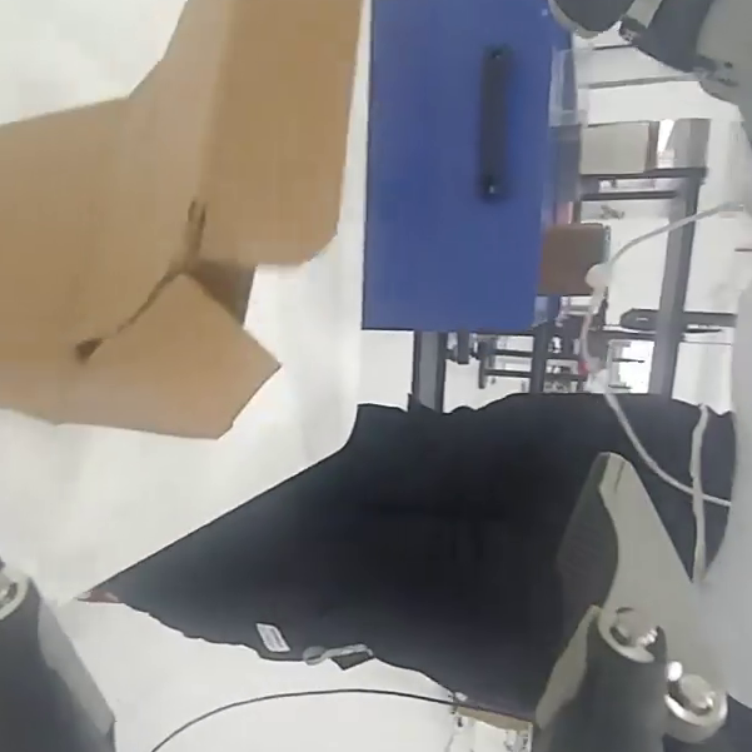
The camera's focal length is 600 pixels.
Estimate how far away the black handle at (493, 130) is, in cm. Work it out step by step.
Actual size ≈ 13.9 cm
Edges: (491, 199), (497, 47)
Size in the image = √((497 - 491)² + (199 - 47)²) = 152 px
Distance from the camera = focal length · actual size / size in the image = 600 · 13.9 / 152 = 54.9 cm
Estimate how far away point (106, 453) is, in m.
0.28
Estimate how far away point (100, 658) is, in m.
1.33
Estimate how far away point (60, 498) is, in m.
0.26
